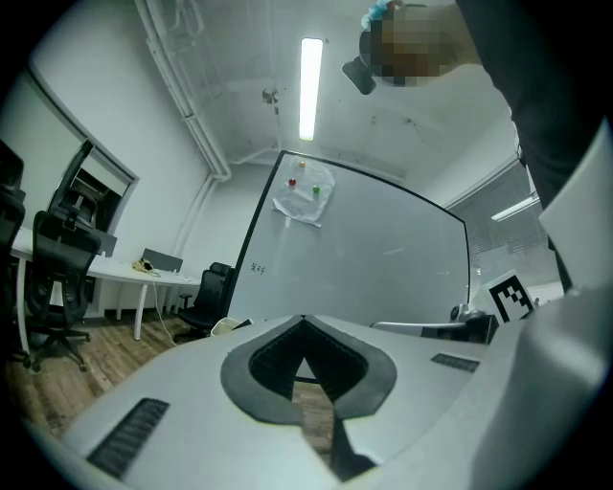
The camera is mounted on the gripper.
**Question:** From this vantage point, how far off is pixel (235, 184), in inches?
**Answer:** 100.6

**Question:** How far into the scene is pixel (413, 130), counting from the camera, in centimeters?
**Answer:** 149.9

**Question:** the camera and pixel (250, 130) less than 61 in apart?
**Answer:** No.

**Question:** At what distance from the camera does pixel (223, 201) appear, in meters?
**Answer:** 2.450

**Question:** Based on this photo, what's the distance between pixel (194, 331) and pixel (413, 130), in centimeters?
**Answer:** 426.0

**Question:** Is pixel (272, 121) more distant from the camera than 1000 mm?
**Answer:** Yes.

